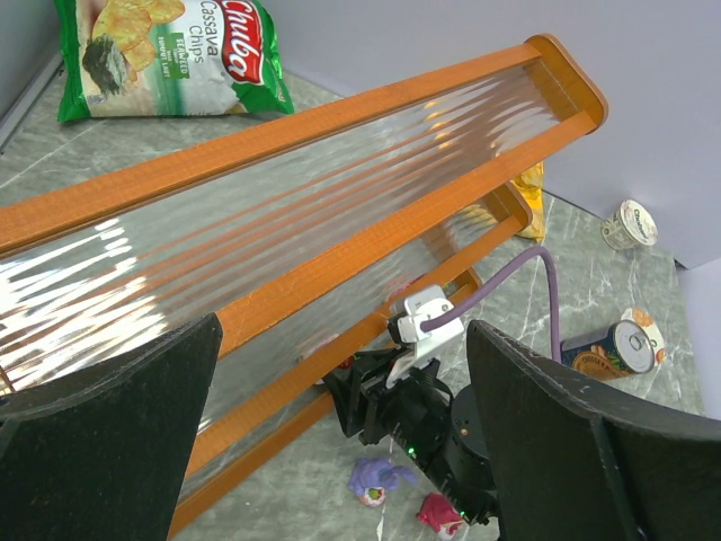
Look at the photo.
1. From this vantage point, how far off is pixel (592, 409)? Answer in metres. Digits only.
0.073
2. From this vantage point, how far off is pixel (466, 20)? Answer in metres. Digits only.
0.584
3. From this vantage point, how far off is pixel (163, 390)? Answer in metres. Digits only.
0.108
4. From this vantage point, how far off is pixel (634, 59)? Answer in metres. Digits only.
0.590
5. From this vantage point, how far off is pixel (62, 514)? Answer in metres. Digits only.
0.074
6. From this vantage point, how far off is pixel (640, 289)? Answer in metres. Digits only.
0.830
